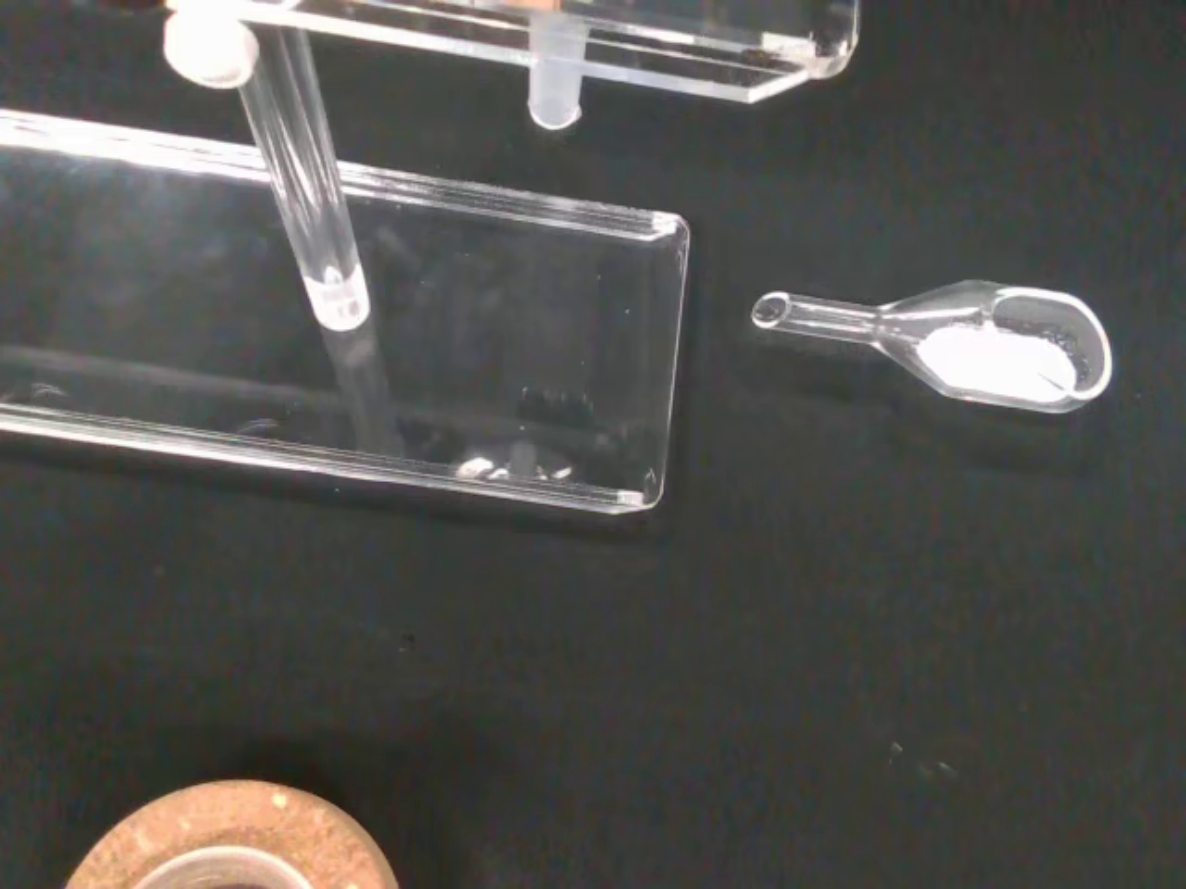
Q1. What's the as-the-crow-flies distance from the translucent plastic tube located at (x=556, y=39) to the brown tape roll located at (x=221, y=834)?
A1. approx 20.2 cm

